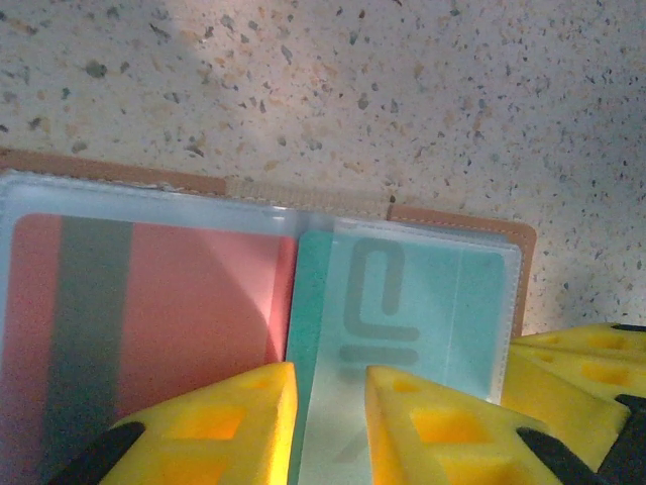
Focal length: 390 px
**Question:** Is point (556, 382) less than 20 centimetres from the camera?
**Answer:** yes

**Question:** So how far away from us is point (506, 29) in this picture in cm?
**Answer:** Point (506, 29) sits about 12.4 centimetres away.

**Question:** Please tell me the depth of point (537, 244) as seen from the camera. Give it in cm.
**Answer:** I'd say 13.8 centimetres.

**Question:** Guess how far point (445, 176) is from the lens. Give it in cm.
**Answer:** About 11.9 centimetres.

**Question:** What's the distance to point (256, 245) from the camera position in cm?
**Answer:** Roughly 8.7 centimetres from the viewpoint.

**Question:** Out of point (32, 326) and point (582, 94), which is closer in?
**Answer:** The closer one is point (32, 326).

